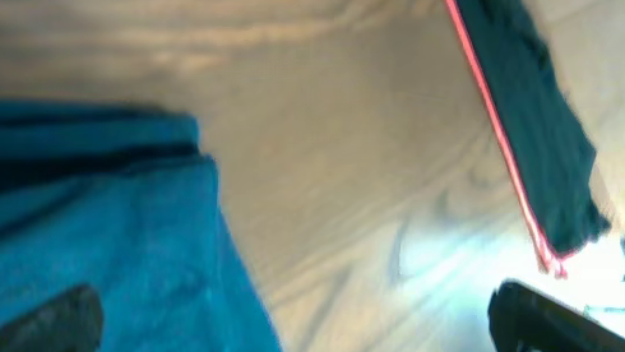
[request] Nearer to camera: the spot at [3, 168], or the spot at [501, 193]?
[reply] the spot at [3, 168]
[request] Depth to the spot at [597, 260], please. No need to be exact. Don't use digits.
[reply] sixty-four centimetres
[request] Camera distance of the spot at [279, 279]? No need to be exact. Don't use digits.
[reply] twenty-nine centimetres
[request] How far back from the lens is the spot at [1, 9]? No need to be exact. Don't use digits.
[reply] twenty-one centimetres
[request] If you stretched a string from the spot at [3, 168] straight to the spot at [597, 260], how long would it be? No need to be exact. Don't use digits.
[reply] seventy-four centimetres
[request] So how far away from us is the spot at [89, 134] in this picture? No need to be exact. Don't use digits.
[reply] twenty-two centimetres
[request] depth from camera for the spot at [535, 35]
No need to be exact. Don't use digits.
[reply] sixty-two centimetres
